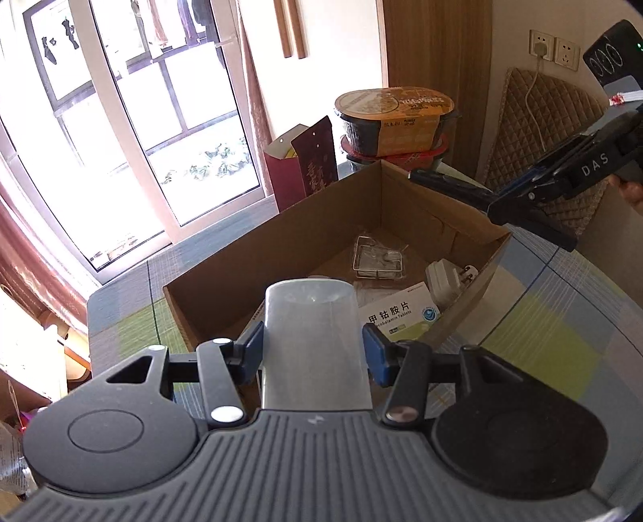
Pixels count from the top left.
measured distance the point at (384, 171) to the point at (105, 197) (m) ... 1.75
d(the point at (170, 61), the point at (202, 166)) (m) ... 0.96
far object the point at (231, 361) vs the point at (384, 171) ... point at (384, 171)
